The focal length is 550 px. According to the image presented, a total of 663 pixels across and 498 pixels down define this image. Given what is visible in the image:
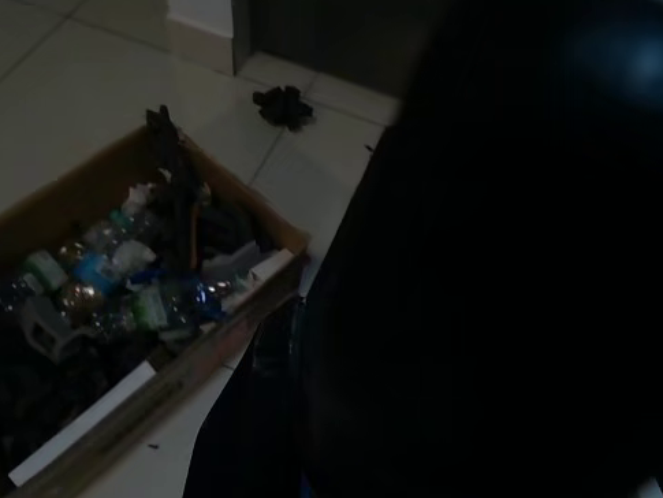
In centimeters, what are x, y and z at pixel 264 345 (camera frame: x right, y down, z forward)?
(-1.0, 1.4, 8.1)

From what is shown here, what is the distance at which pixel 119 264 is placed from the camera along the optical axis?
2.244 feet

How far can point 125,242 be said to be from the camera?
0.704 m

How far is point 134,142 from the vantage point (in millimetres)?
701

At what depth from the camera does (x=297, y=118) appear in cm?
92.9

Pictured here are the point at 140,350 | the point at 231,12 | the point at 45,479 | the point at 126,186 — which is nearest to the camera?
the point at 45,479

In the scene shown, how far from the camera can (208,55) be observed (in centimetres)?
97.6

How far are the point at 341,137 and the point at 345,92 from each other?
108mm

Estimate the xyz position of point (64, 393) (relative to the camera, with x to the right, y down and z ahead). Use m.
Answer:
(-0.288, 0.156, 0.588)

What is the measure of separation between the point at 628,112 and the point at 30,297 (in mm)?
664

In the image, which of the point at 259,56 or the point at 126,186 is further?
the point at 259,56

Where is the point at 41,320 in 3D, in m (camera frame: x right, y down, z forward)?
(-0.325, 0.081, 0.610)

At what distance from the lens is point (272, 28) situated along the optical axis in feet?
3.191

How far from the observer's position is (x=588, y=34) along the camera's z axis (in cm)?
10.8

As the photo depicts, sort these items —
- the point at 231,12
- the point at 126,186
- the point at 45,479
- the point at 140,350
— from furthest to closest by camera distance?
the point at 231,12 → the point at 126,186 → the point at 140,350 → the point at 45,479

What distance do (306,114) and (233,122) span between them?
12.7cm

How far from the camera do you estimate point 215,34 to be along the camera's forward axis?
934 millimetres

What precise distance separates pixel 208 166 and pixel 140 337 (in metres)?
0.228

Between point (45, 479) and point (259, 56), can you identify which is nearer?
point (45, 479)

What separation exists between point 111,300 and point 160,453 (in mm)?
195

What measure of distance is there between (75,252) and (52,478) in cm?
27.7

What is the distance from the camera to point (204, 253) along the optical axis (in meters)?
0.685
